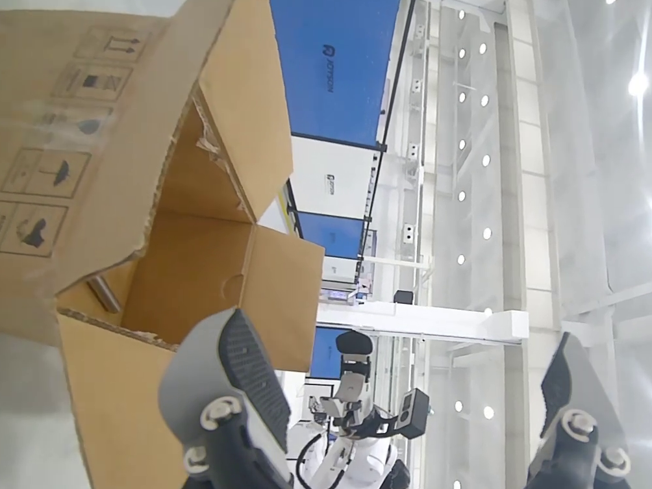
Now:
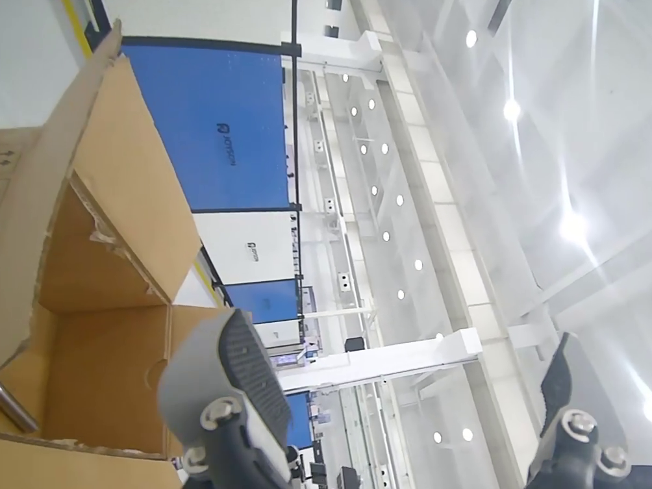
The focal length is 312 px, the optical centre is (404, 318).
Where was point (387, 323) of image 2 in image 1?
[440, 284]
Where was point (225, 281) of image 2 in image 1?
[299, 207]
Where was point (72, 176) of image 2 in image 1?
[196, 81]
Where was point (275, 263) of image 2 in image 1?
[348, 200]
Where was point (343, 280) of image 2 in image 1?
[407, 231]
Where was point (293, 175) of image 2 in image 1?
[385, 112]
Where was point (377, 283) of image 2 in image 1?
[440, 242]
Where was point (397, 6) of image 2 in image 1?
out of view
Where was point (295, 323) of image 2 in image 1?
[353, 262]
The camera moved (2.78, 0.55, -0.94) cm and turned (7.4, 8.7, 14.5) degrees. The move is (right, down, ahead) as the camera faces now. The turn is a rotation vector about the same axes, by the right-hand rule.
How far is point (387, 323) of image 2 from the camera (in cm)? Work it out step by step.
Match in image 1: (440, 284)
Lens distortion: small
Without the rotation = (440, 284) rotated by (-7.4, -8.7, -14.5) degrees = (388, 322)
Shift in x = 388 − 387 = 1 px, too small to triangulate
Depth by eye ≈ 712.0 cm
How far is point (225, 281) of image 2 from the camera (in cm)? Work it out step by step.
Match in image 1: (299, 207)
Lens distortion: small
Without the rotation = (299, 207) rotated by (-7.4, -8.7, -14.5) degrees = (227, 281)
Shift in x = 227 − 225 = 2 px, too small to triangulate
Depth by eye ≈ 401.0 cm
